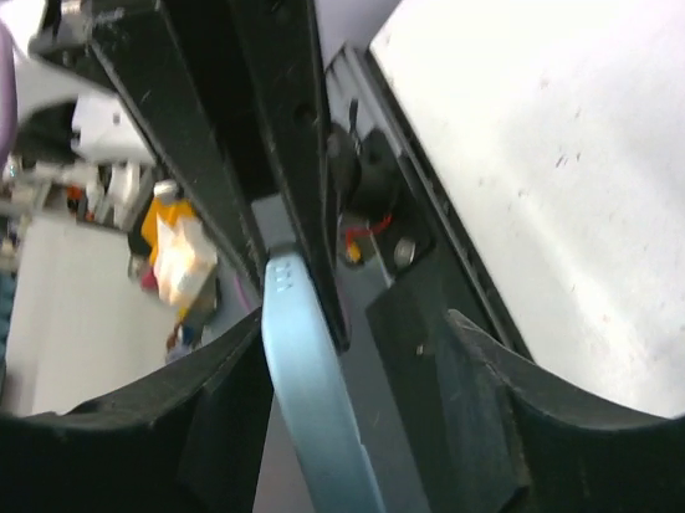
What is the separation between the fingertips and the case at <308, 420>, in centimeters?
5.9 centimeters
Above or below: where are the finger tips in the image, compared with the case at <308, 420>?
above
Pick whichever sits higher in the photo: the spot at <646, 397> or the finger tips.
the finger tips
